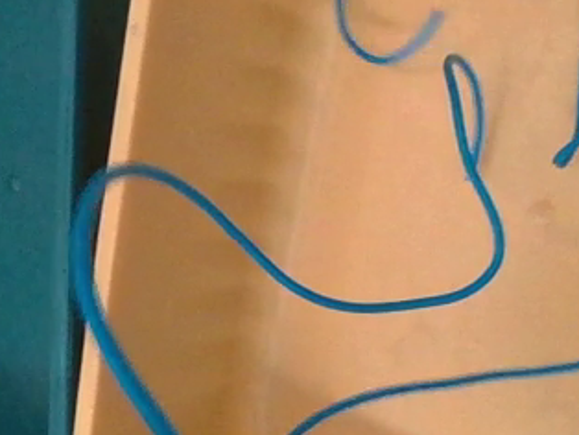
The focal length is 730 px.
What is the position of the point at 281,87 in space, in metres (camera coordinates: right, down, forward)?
(-0.003, -0.034, 0.194)

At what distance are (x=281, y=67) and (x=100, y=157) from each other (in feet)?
0.177

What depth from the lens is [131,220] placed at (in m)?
0.159

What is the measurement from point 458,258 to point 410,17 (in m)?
0.062

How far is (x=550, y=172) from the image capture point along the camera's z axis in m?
0.177

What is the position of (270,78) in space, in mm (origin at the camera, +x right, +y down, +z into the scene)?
(-5, -36, 189)

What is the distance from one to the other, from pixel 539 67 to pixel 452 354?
7.3 centimetres

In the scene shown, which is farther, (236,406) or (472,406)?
(236,406)

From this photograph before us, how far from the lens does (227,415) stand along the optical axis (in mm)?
207

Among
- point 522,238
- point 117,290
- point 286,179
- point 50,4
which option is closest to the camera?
point 117,290

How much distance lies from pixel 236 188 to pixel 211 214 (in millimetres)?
12

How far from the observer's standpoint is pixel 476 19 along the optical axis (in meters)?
0.181

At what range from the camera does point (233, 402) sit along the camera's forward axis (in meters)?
0.208

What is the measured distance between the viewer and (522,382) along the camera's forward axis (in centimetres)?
18.3

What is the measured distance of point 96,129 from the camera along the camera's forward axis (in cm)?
16.8

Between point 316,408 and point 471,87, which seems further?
point 316,408

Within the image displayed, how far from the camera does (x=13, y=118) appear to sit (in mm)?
249
